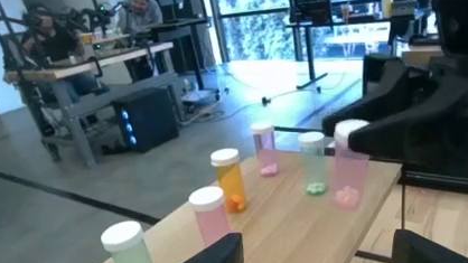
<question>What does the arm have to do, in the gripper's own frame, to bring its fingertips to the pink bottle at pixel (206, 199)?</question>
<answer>Shift 70 mm to the left, 51 mm down and 161 mm forward.</answer>
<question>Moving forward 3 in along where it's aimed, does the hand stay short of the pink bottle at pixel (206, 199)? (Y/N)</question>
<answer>Y</answer>
